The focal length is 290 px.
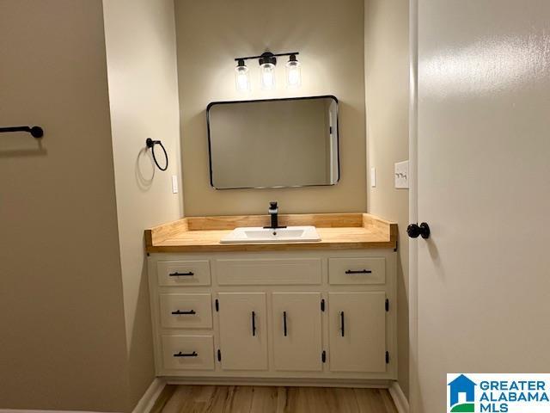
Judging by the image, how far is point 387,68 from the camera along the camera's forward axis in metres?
1.51

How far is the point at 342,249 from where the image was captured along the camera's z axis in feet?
5.02

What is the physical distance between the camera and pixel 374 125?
182 cm

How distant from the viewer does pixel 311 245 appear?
5.03 feet

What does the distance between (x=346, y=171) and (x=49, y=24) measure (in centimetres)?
180

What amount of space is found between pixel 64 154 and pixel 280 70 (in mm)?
1425

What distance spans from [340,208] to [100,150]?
1.52 m

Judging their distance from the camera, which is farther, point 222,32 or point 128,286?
point 222,32

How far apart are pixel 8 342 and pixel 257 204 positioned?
1541 millimetres

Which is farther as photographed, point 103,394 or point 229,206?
point 229,206

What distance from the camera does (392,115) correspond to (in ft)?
4.75

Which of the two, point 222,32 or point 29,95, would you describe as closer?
point 29,95

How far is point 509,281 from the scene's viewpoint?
25.3 inches

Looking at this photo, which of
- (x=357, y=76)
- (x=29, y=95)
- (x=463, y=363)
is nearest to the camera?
(x=463, y=363)

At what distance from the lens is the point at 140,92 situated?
5.09ft

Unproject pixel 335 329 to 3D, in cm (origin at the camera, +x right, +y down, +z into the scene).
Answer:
(33, 67, 156)

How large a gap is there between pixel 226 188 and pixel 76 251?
3.34 feet

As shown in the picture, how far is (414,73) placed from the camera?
43.8 inches

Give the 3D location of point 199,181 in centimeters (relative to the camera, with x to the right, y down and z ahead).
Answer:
(-56, -19, 214)

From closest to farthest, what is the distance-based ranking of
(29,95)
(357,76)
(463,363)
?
(463,363)
(29,95)
(357,76)

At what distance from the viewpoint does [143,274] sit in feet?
5.08

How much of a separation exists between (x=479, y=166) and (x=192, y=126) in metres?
1.85

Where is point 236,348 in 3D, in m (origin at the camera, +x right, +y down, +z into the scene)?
(-0.21, 0.79, 1.60)
